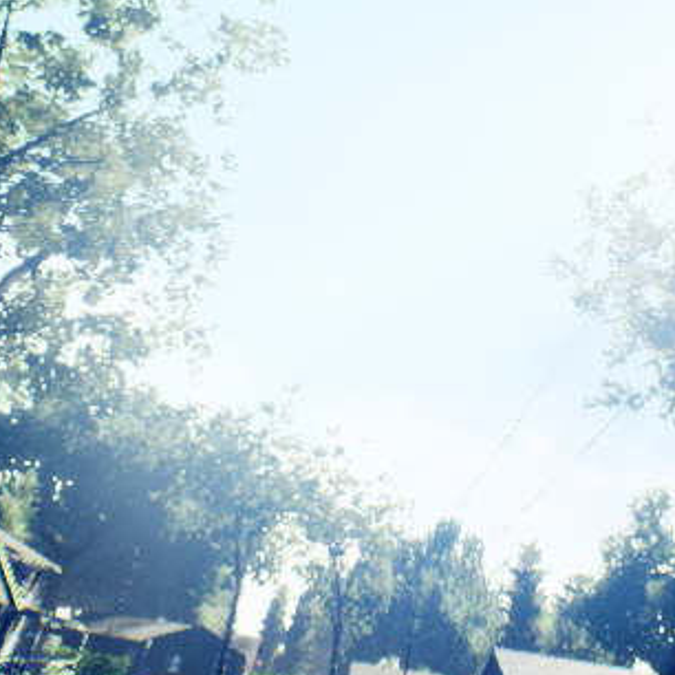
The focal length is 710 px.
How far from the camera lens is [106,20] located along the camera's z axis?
694 inches

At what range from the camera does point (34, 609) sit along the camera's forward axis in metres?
56.9

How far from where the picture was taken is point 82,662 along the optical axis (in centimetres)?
8027

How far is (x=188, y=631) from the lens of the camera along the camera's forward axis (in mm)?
87420

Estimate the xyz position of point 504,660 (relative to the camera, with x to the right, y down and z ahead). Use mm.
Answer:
(12067, 21374, 50928)

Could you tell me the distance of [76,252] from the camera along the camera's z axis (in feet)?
83.1

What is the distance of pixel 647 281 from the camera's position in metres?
21.8

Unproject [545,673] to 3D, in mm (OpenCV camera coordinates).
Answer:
(14544, 21801, 49382)

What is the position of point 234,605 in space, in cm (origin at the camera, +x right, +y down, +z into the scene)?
(-701, 2038, 6311)

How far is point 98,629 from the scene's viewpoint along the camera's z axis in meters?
92.1

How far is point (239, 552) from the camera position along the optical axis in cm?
6383

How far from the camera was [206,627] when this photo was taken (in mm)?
87046

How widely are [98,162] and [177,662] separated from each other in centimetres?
8132
